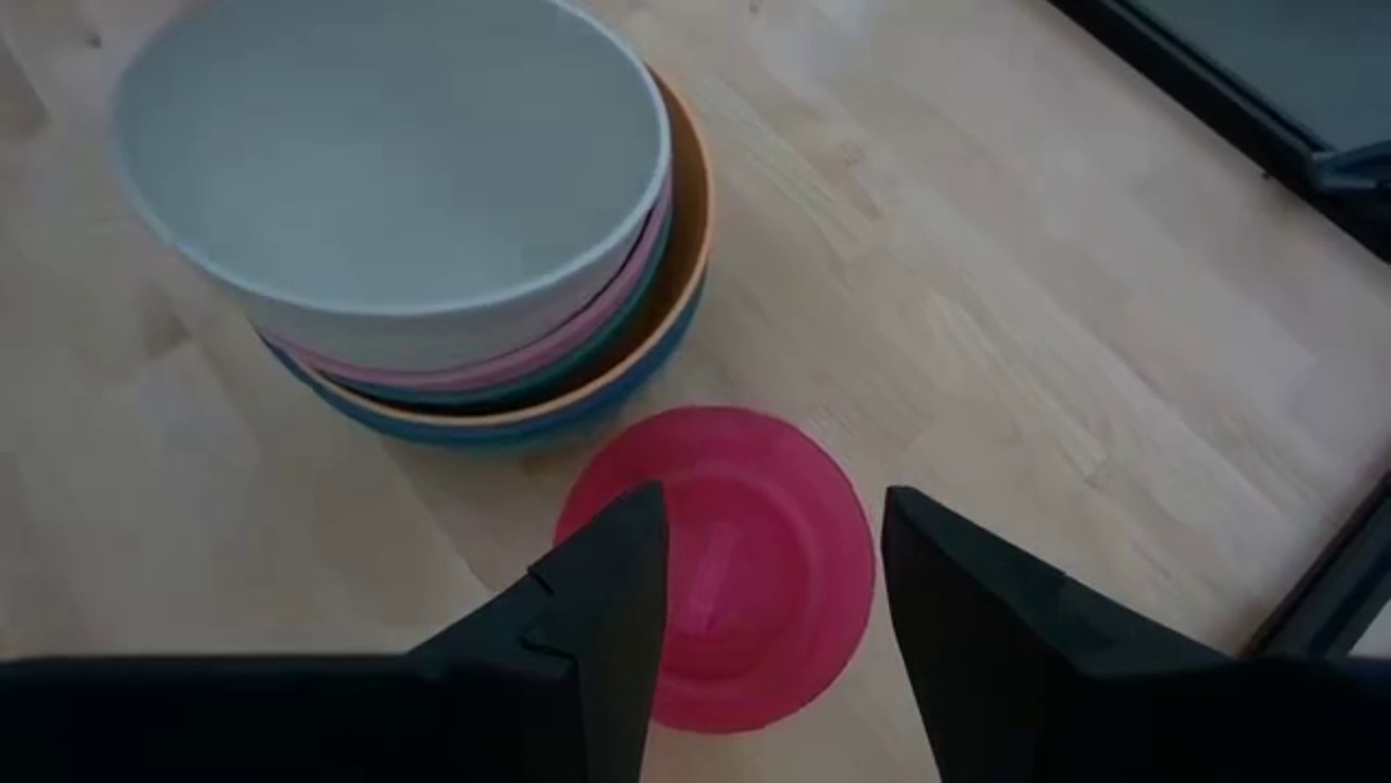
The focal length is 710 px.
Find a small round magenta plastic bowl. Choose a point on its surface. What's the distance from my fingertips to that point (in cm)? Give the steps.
Where the fingertips would meet: at (770, 516), depth: about 10.9 cm
Small round magenta plastic bowl: at (718, 560), depth: about 30.1 cm
Forward = object depth - fingertip depth = 30.1 - 10.9 = 19.2 cm
Right of the fingertips: about -0.3 cm
Down from the fingertips: about 5.1 cm
Distance = sqrt(forward^2 + right^2 + down^2) = sqrt(19.2^2 + (-0.3)^2 + 5.1^2) = 19.9 cm
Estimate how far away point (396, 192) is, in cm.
22.9
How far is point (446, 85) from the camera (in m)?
0.23
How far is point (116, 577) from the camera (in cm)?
28.5
